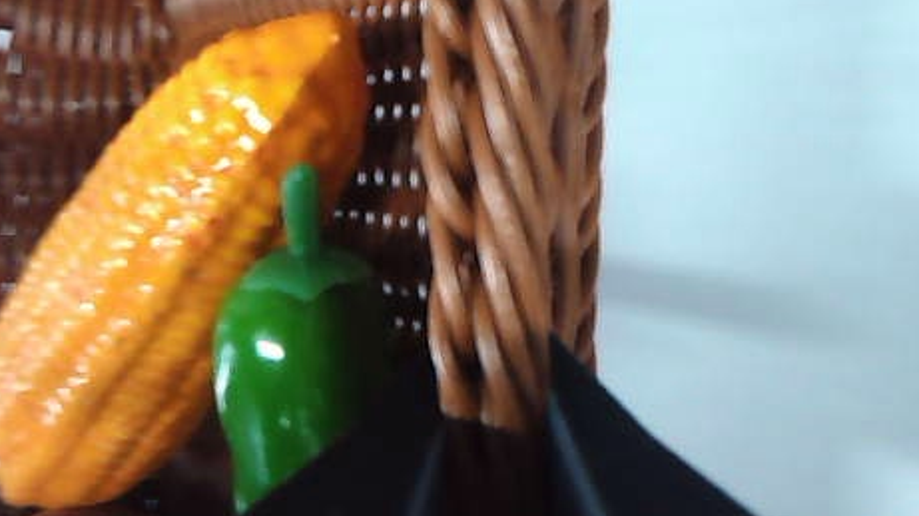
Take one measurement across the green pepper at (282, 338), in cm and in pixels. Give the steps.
True span ≈ 2.9 cm
Edges: (214, 338), (381, 338)
Span in pixels = 381 - 214 = 167 px
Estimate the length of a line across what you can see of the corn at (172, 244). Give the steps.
True span ≈ 11.6 cm
Edges: (13, 506), (313, 14)
Span in pixels = √((313 - 13)² + (506 - 14)²) = 576 px
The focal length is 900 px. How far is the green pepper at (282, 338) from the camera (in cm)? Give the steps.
Distance = focal length × true span / span in pixels = 900 × 2.9 / 167 = 15.6 cm
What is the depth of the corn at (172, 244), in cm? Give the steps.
Distance = focal length × true span / span in pixels = 900 × 11.6 / 576 = 18.1 cm
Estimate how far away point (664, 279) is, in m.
0.27
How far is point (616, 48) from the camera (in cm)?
30.5
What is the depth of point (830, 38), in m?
0.26
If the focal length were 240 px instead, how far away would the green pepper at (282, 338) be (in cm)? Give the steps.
Distance = focal length × true span / span in pixels = 240 × 2.9 / 167 = 4.2 cm
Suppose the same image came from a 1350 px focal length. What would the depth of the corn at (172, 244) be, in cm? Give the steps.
Distance = focal length × true span / span in pixels = 1350 × 11.6 / 576 = 27.2 cm
